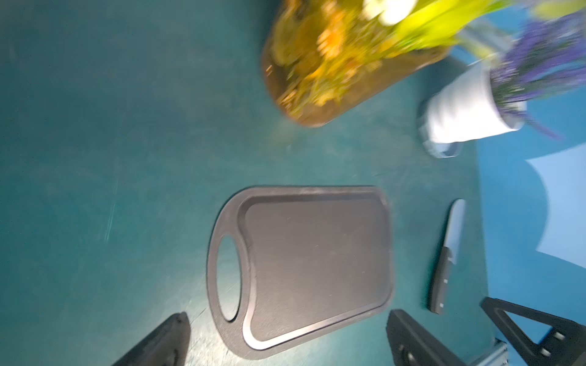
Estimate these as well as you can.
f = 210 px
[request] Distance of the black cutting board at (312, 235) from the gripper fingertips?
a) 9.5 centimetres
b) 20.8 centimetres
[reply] b
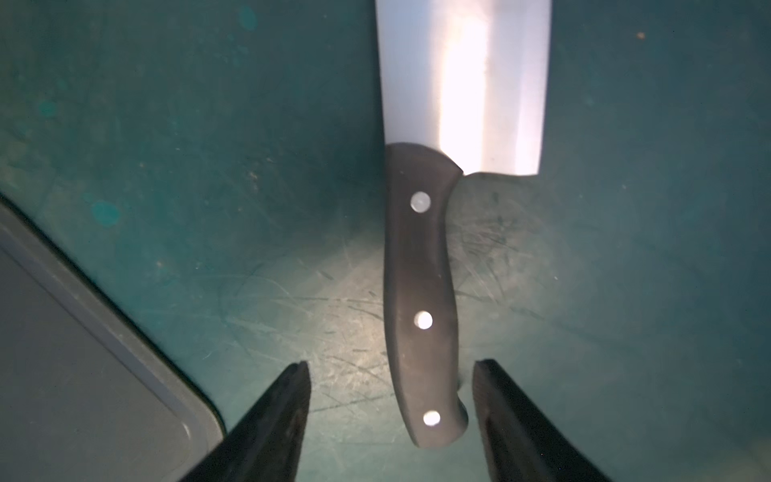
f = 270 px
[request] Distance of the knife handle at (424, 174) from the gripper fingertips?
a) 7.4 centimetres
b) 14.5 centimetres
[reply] a
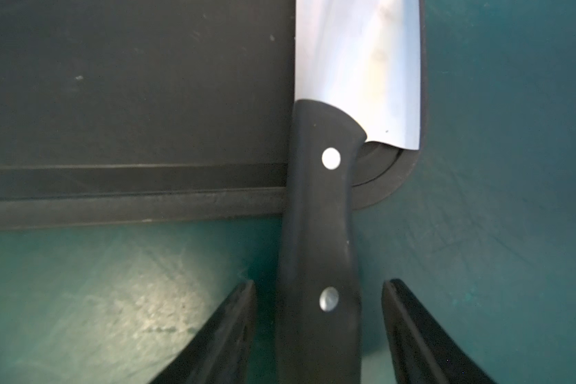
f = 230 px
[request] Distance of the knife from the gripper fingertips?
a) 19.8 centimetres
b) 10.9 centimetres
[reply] b
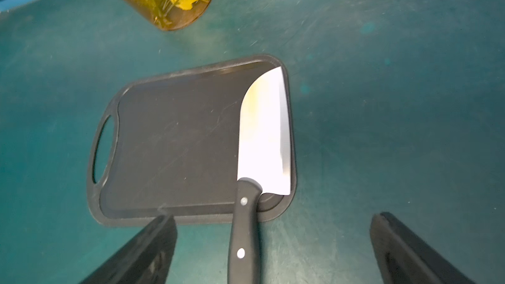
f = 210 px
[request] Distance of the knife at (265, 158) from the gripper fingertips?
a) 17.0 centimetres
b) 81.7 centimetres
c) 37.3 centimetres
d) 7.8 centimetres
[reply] a
